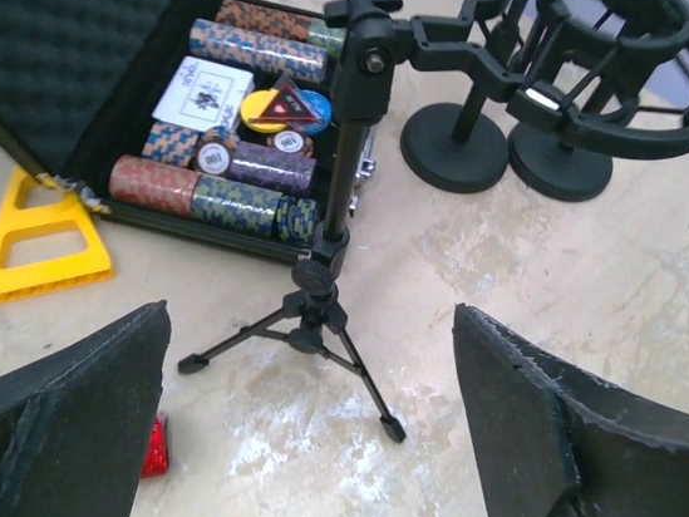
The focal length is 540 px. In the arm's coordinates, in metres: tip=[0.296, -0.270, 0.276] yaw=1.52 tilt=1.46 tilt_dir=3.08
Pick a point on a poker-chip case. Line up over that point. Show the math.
Poker-chip case: pixel (40, 11)
Spot straight below the gripper: (283, 487)
Error right in the image ≈ -0.207 m
Error up in the image ≈ 0.305 m
Image right, in the arm's axes = (cos(yaw), sin(yaw)) = (cos(1.52), sin(1.52)) = (0.051, 0.999)
Image up, in the arm's axes = (-sin(yaw), cos(yaw)) = (-0.999, 0.051)
Move = error right · image right + error up · image up = -0.207 · (0.051, 0.999) + 0.305 · (-0.999, 0.051) = (-0.315, -0.191) m
Target = tip + move = (0.296, -0.270) + (-0.315, -0.191) = (-0.019, -0.461) m
Length of the move = √((-0.315)² + (-0.191)²) = 0.368 m
Already lined up (within 0.02 m)? 0.368 ≥ 0.02, so no
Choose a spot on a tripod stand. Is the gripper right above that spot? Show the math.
Tripod stand: pixel (377, 49)
Spot straight below the gripper: (283, 487)
Error right in the image ≈ 0.018 m
Error up in the image ≈ 0.083 m
Image right, in the arm's axes = (cos(yaw), sin(yaw)) = (cos(1.52), sin(1.52)) = (0.051, 0.999)
Image up, in the arm's axes = (-sin(yaw), cos(yaw)) = (-0.999, 0.051)
Move = error right · image right + error up · image up = 0.018 · (0.051, 0.999) + 0.083 · (-0.999, 0.051) = (-0.082, 0.022) m
Target = tip + move = (0.296, -0.270) + (-0.082, 0.022) = (0.214, -0.248) m
Length of the move = √((-0.082)² + 0.022²) = 0.085 m
Lined up (within 0.02 m)? 0.085 ≥ 0.02, so no
